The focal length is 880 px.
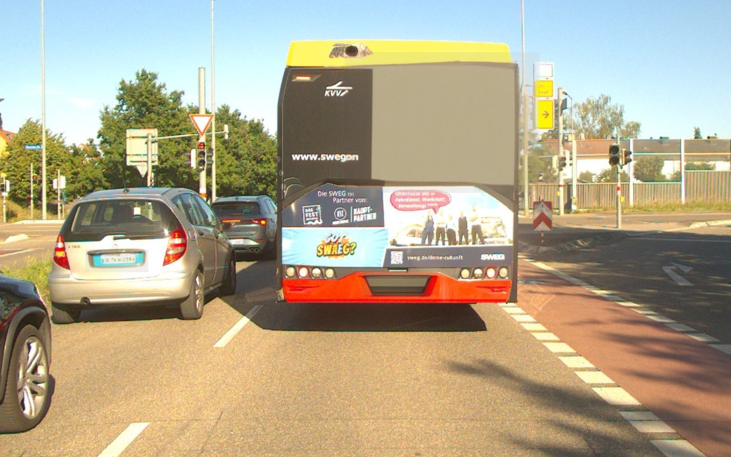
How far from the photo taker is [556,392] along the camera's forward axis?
6864 mm

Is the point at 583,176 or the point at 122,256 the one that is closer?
the point at 122,256

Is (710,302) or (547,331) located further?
(710,302)

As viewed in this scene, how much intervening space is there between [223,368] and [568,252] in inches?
623

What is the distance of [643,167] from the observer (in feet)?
242

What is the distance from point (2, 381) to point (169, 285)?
197 inches

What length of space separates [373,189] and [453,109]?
1143mm

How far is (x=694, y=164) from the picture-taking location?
64.6 m

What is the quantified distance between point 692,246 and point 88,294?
59.1ft

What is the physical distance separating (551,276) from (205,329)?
784cm

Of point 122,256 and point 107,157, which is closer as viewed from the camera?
point 122,256

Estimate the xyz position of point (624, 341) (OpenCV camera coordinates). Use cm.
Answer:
(269, 112, 904)

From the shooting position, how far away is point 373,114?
29.5 ft

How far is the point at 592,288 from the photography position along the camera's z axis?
46.3ft

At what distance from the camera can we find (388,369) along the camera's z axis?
302 inches

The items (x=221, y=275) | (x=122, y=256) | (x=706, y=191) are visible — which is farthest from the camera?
(x=706, y=191)

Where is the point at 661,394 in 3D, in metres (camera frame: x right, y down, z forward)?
(2.29, 1.23, 6.74)

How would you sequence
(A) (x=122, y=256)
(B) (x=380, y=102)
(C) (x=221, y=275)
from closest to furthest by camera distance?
(B) (x=380, y=102)
(A) (x=122, y=256)
(C) (x=221, y=275)

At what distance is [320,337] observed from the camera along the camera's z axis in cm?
941

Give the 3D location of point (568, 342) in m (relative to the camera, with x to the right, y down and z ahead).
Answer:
(2.10, 1.12, 9.02)

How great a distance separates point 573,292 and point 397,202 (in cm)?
563

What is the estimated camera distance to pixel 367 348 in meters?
8.74

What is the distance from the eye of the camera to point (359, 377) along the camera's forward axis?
352 inches
